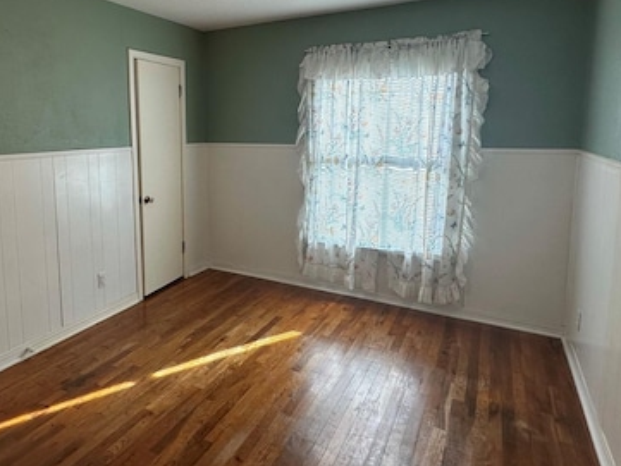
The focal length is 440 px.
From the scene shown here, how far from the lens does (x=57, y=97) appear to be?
257cm

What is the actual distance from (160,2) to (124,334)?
2478 millimetres

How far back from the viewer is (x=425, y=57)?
334 centimetres

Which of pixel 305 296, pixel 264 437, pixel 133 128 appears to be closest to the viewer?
pixel 264 437

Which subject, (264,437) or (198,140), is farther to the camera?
(198,140)

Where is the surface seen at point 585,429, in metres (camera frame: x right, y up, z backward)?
(1.25, -0.90, -2.57)

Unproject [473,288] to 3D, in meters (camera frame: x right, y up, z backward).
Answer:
(1.15, -0.37, -3.71)

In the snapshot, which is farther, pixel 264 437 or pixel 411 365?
pixel 411 365

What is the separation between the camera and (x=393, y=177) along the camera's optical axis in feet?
11.9

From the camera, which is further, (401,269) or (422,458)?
(401,269)

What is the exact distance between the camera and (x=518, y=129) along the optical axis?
3392 mm

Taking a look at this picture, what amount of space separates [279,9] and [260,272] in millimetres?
2417

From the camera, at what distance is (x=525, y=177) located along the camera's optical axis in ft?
11.3

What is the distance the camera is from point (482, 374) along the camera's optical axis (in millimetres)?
2985

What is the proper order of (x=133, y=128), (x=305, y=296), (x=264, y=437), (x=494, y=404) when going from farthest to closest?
(x=305, y=296) > (x=133, y=128) > (x=494, y=404) > (x=264, y=437)

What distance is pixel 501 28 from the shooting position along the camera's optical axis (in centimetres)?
327

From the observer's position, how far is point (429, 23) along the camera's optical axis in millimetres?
3388

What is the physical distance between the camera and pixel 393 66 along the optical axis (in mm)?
3419

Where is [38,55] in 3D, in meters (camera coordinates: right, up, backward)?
(-1.73, 1.13, -2.39)

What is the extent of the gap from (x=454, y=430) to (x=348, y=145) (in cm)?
211

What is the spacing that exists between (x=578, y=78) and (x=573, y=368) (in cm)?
182

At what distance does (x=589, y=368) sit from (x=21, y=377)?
10.2 feet

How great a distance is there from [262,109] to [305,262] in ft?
4.80
